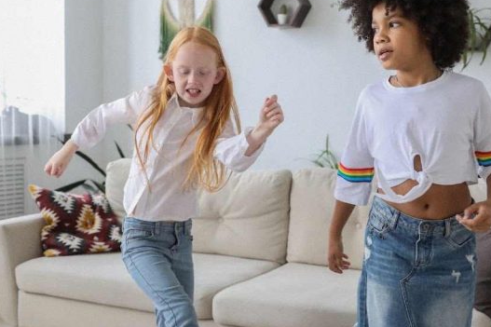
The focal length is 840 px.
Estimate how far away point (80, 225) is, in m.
3.406
